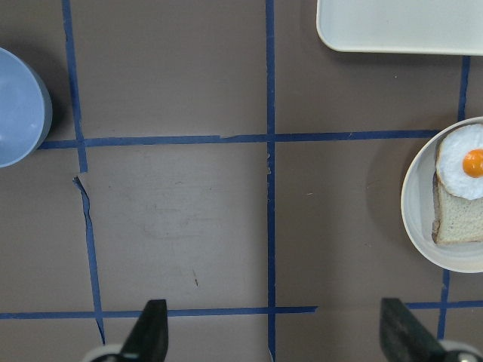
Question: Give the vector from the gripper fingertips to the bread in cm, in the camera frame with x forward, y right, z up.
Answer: (29.0, 26.4, 0.5)

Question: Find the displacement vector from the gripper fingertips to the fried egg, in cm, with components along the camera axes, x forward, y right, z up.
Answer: (26.4, 25.1, 9.1)

